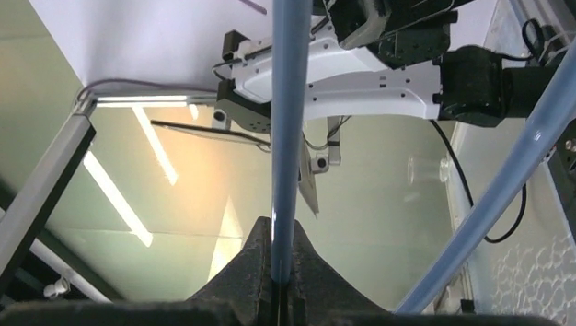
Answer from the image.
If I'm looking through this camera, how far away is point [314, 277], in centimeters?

Roughly 8.8 cm from the viewpoint.

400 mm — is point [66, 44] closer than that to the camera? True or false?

false

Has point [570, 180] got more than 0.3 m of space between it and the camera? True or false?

true

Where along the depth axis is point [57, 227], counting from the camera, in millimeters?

The camera is 2048 mm from point [57, 227].

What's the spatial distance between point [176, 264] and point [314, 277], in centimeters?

Best guess: 225.9 cm.

